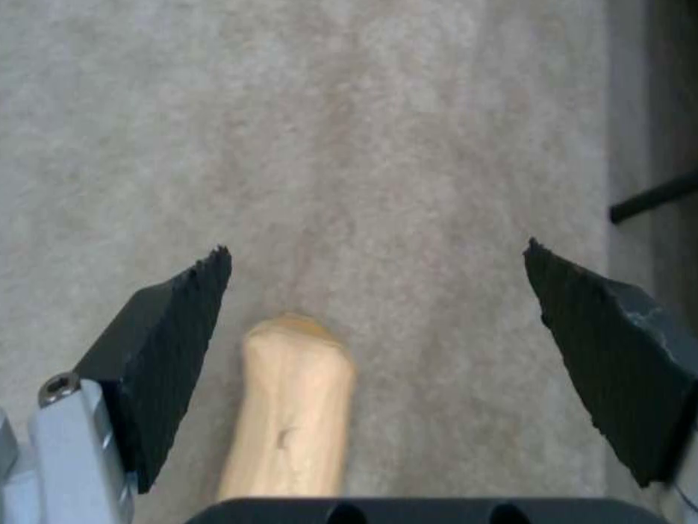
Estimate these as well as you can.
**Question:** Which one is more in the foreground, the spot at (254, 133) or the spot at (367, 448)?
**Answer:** The spot at (367, 448)

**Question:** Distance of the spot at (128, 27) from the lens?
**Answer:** 31.4 cm

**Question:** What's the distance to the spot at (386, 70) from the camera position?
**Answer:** 33.5 cm

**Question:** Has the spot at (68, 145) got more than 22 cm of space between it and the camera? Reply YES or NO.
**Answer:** YES

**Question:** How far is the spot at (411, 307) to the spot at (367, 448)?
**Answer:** 9.2 cm

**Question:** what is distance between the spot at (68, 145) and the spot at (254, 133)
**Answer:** 14.3 cm

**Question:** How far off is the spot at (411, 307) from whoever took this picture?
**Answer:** 30.3 cm

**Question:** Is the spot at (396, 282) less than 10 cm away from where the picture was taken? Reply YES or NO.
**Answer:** NO

